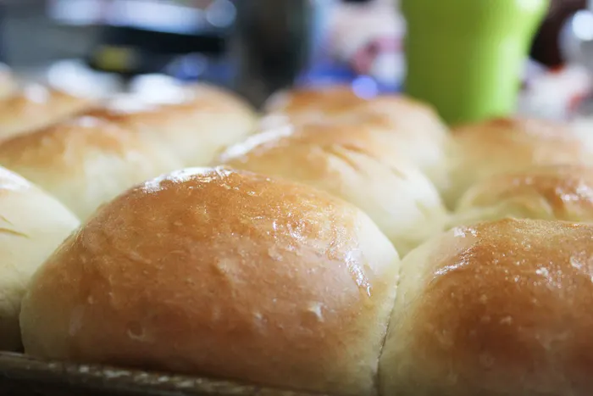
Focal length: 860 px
Depth to the bread roll seen at [351, 175], please.
[a] 0.088 metres
[b] 0.146 metres
[c] 0.244 metres
Answer: [c] 0.244 metres
